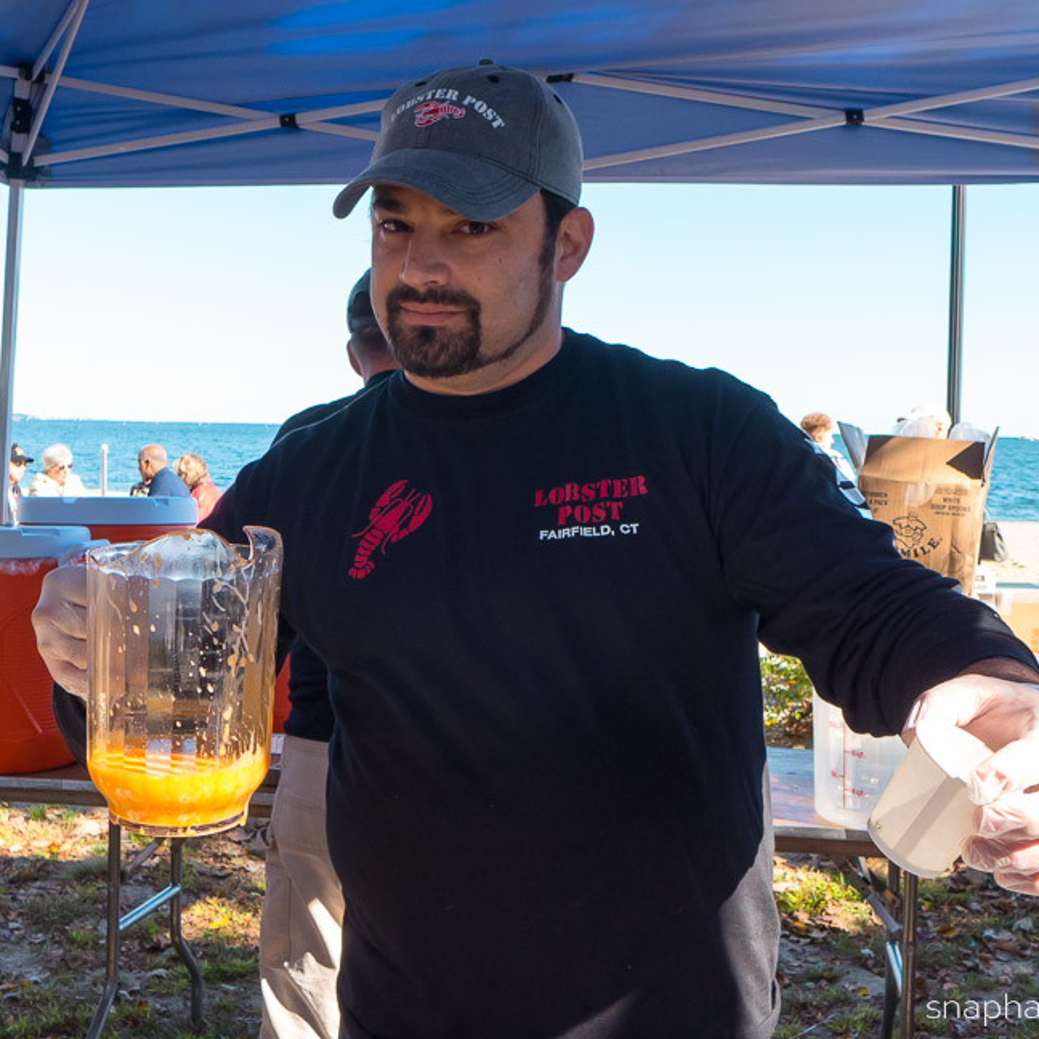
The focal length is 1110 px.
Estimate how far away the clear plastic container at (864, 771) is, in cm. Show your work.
Edges: (838, 709), (839, 826)
Real size ≈ 27.8 cm
Size in pixels = √((839 - 838)² + (826 - 709)²) = 117 px
Depth = focal length × real size / size in pixels = 1110 × 27.8 / 117 = 263.7 cm
